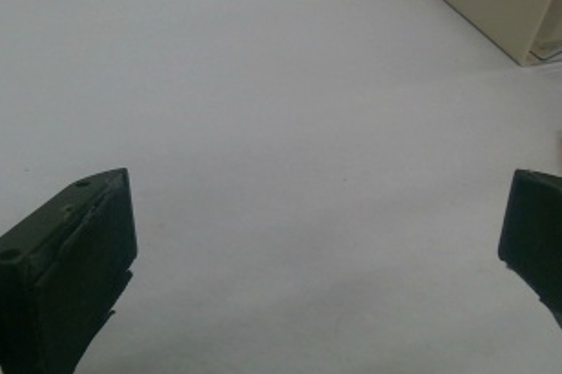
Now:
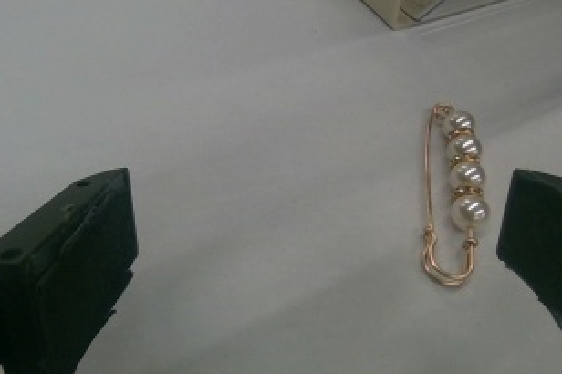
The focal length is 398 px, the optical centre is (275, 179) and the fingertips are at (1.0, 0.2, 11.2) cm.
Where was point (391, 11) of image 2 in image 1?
[521, 51]
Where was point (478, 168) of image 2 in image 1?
out of view
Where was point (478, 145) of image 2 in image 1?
out of view
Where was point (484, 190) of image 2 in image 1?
out of view
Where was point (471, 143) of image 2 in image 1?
out of view
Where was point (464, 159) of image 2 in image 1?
out of view
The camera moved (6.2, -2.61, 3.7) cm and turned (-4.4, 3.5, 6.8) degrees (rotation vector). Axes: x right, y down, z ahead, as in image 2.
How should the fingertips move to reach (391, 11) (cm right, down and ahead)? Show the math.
Same point in image 1: (521, 51)
Lens distortion: small
Without the rotation = (521, 51) rotated by (4.4, -3.5, -6.8) degrees = (477, -6)
Disparity in x = 477 - 391 = 86 px
Pixels from centre = 477 - 275 = 202 px
Depth = (focal length * move right - pixels from centre * move ahead) / disparity = (398 * 6.2 - 202 * 3.7) / 86 = (2467.6 - 747.4) / 86 = 1720.2 / 86 = 20.0 cm
Right of the camera = (x - centre x) * depth / focal length = (391 - 275) * 20.0 / 398 = 5.8 cm
Down from the camera = (y - centre y) * depth / focal length = (11 - 179) * 20.0 / 398 = -8.4 cm
From the fingertips = (right, down, depth) - fingertips = (5.8, -8.4, 20.0) - (1.0, 0.2, 11.2) = (4.8, -8.6, 8.8) cm
If I closed now, would that point be between the fingertips? no
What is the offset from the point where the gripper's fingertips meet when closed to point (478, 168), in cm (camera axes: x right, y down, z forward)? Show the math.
Same point in image 1: out of view, so can't triangulate
Depth by eye ≈ 13.6 cm
Right of the camera = (x - centre x) * depth / focal length = (478 - 275) * 13.6 / 398 = 6.9 cm
Down from the camera = (y - centre y) * depth / focal length = (168 - 179) * 13.6 / 398 = -0.4 cm
From the fingertips = (right, down, depth) - fingertips = (6.9, -0.4, 13.6) - (1.0, 0.2, 11.2) = (5.9, -0.6, 2.4) cm
If I closed now, would that point be between the fingertips? no
